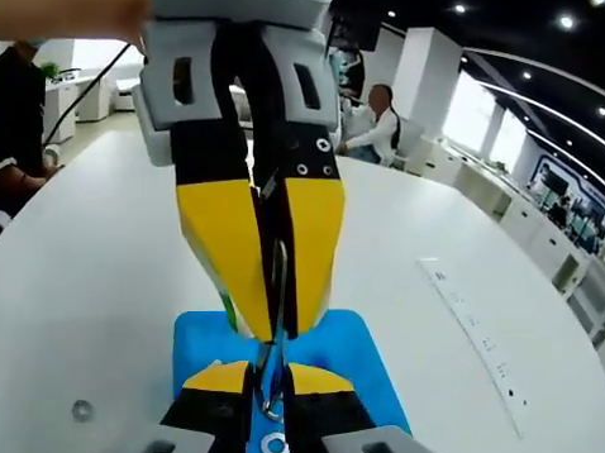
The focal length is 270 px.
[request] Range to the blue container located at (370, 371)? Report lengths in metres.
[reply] 0.149
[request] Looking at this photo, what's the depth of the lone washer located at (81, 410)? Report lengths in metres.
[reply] 0.094
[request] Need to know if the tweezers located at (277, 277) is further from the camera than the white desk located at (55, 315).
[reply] No
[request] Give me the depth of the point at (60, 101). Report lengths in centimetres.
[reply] 183.1
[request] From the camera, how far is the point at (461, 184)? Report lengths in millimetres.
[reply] 2648
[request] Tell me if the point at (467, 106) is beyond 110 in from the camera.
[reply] Yes
